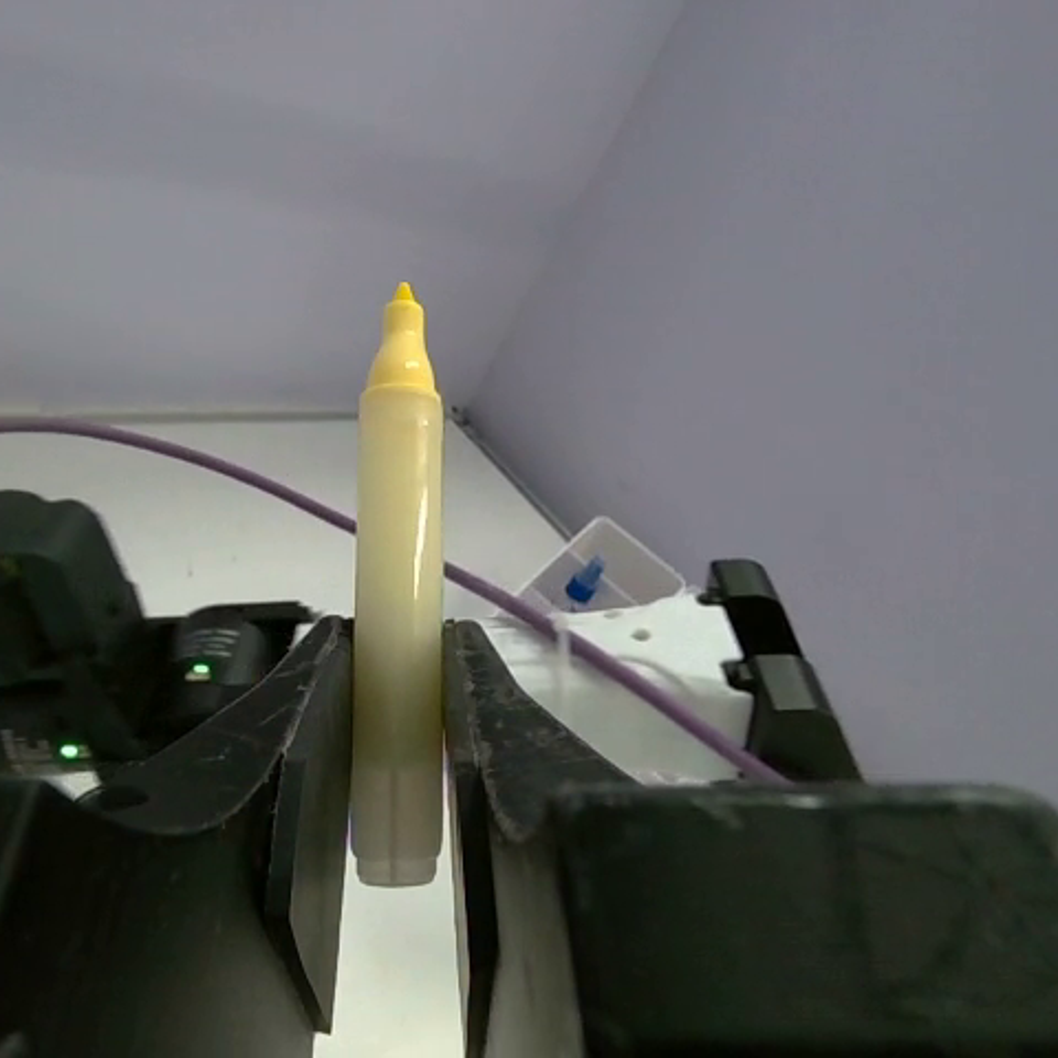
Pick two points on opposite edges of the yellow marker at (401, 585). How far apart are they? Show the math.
Real span: about 1.4 cm
Edge pixels: (355, 585), (441, 585)
Span in pixels = 441 - 355 = 86 px
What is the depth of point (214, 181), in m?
0.708
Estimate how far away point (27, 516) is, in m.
0.298
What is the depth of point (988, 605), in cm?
73.9
